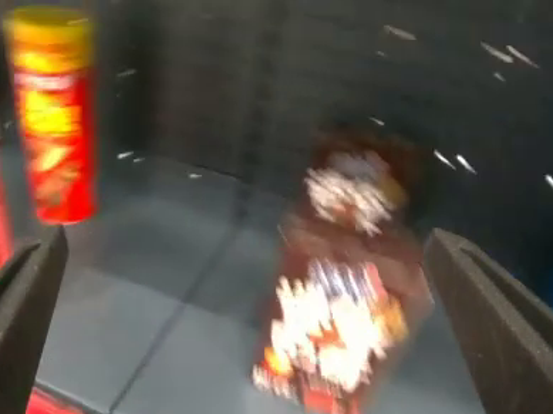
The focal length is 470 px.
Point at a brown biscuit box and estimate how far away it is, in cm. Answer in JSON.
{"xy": [350, 303], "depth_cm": 29.5}
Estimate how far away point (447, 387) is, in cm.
41.2
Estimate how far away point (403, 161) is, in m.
0.400
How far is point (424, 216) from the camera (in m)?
0.473
